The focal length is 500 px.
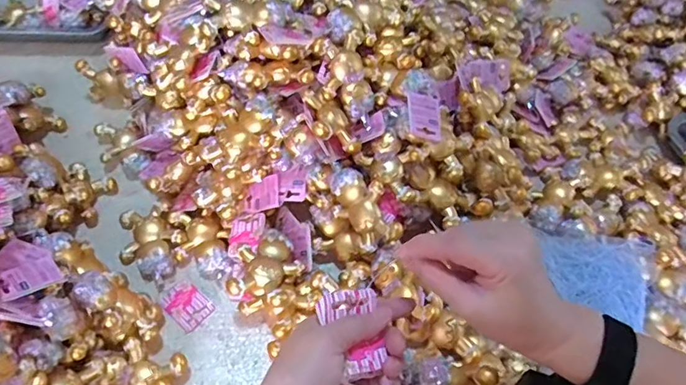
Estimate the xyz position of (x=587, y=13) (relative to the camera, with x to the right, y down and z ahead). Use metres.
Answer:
(0.498, -0.364, 1.015)

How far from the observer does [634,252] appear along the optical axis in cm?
67.7

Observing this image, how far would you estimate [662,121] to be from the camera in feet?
2.69

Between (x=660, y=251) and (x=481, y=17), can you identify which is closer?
(x=660, y=251)

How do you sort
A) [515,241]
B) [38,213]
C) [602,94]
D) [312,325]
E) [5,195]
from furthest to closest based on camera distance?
[602,94] → [38,213] → [5,195] → [312,325] → [515,241]

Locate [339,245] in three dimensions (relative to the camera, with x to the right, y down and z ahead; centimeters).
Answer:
(-0.5, 7.0, 66.0)

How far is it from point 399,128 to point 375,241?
0.14 m

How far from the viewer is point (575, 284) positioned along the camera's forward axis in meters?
0.63

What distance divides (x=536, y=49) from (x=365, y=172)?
0.42m

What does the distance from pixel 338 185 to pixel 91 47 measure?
58.3 centimetres

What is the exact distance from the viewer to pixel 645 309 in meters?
0.63

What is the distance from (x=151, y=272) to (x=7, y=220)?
0.18 meters

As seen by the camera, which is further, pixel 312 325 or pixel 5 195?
pixel 5 195

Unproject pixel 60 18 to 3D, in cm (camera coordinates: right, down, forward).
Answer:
(-48.5, -29.9, 85.5)

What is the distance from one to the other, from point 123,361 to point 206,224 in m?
0.19

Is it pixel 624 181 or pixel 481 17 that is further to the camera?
pixel 481 17

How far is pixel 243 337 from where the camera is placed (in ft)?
2.03

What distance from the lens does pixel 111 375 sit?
0.56 metres

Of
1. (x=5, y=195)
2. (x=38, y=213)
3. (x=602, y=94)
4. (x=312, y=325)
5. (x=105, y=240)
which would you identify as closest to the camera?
(x=312, y=325)

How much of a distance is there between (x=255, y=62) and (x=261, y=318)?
1.081 feet

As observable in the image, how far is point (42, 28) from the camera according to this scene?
2.746 feet

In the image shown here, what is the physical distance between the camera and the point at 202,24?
61.8 centimetres

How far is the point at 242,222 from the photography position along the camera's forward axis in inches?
26.17
